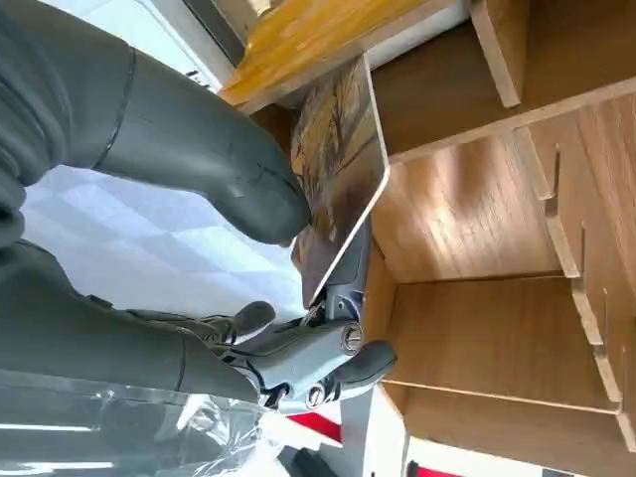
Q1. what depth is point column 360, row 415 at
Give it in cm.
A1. 117.4

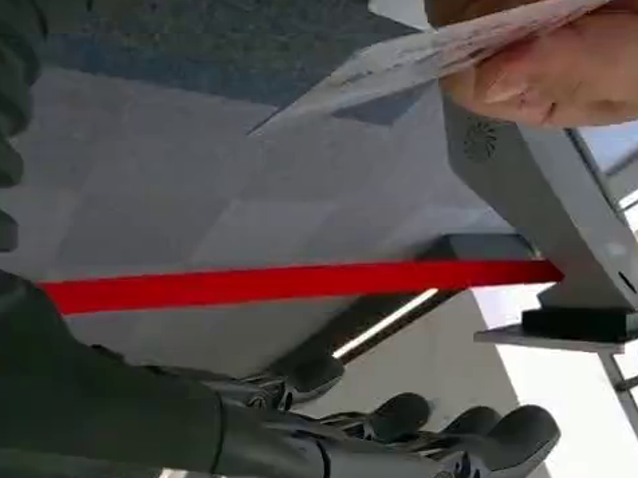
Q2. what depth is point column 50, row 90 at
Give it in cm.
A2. 152.6

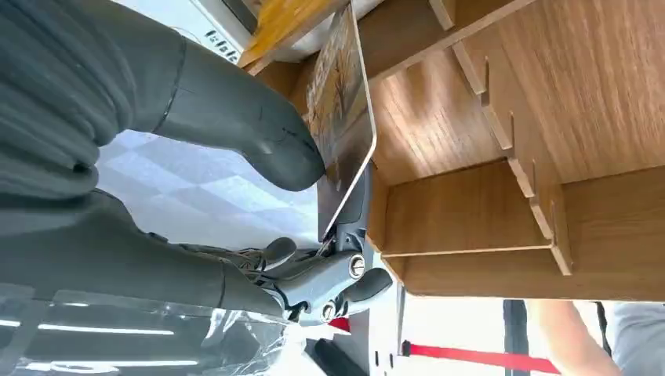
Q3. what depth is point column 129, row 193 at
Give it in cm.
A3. 305.0

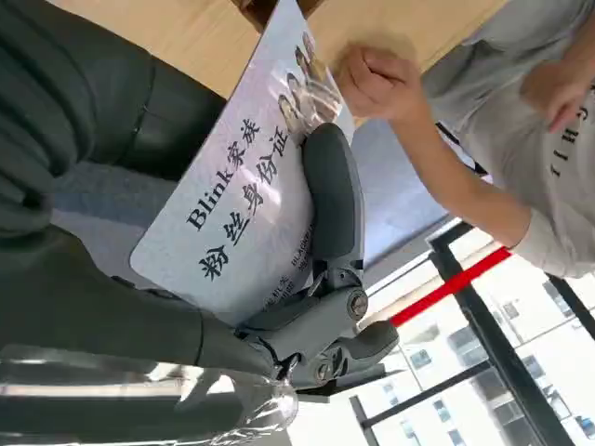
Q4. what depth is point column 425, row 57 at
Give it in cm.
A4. 55.6

